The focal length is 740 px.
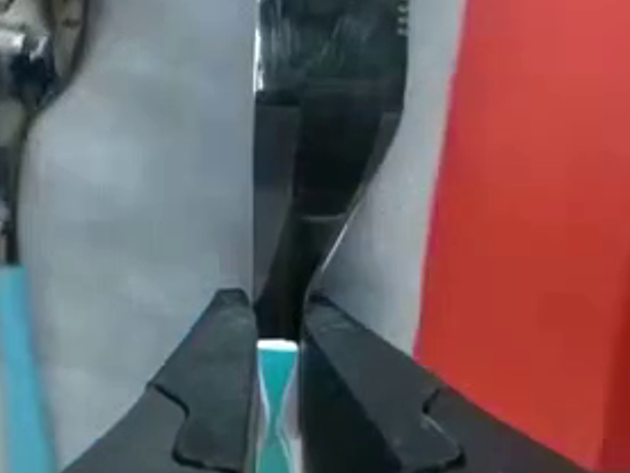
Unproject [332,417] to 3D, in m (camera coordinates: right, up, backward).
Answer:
(0.001, -0.020, -0.083)

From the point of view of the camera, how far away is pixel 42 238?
0.385 feet

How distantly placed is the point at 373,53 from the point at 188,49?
2.9 cm

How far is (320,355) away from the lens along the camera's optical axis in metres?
0.086

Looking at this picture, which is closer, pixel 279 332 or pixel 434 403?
pixel 434 403

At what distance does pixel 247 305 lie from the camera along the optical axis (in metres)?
0.102

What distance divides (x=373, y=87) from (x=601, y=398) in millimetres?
58

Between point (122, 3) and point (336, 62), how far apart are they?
36mm

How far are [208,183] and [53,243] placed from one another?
0.092 feet

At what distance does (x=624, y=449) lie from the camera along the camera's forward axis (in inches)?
4.64

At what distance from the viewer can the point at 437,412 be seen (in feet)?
0.237

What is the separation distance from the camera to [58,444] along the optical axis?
124 mm

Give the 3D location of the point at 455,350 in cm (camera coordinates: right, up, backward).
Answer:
(2.1, -1.7, -11.8)

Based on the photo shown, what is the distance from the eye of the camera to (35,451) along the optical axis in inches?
4.80

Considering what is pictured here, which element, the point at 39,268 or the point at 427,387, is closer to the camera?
the point at 427,387

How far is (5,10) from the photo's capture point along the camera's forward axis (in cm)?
10.7
